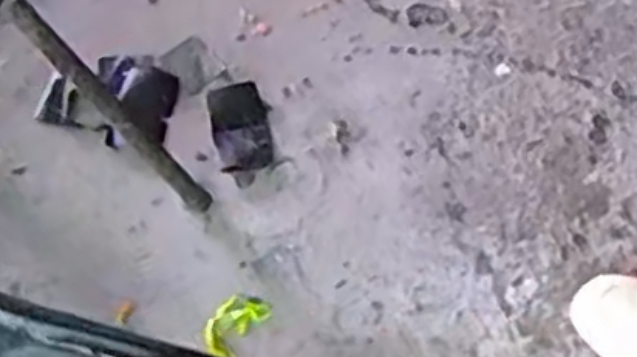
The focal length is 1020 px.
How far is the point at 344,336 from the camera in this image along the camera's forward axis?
118.4 centimetres

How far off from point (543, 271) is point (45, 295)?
0.589 metres

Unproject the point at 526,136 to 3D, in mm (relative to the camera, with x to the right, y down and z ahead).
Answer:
(263, -53, 1281)

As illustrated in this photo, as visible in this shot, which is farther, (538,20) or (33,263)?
(538,20)

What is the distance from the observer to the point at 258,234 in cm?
123.8

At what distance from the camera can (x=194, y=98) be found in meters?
1.305

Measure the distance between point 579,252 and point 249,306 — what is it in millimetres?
398

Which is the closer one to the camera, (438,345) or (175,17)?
(438,345)

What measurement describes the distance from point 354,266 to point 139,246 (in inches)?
10.26

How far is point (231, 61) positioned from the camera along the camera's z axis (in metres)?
1.332

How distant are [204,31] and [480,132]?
38.3 cm

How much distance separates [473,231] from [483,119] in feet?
0.498

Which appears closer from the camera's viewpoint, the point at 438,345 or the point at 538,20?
the point at 438,345

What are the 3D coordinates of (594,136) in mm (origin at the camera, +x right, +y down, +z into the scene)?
(350, -53, 1284)

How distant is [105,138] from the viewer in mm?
1300

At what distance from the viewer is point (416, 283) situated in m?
1.209

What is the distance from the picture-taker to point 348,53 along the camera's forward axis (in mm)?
1337

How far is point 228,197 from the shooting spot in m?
1.257

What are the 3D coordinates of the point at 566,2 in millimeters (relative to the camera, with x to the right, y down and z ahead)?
(335, -238, 1365)

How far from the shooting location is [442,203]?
125.0cm

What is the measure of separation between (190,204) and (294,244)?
13.4cm
